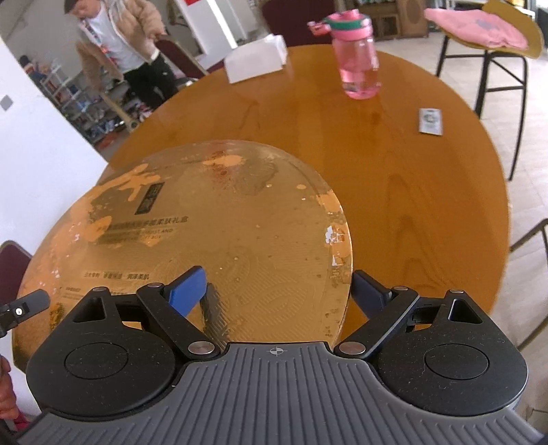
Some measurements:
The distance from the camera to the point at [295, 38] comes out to 1037 mm.
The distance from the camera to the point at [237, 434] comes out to 33 mm.
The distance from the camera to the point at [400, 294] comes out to 85 mm.
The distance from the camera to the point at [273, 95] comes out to 505 mm.
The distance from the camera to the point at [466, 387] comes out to 37 mm.
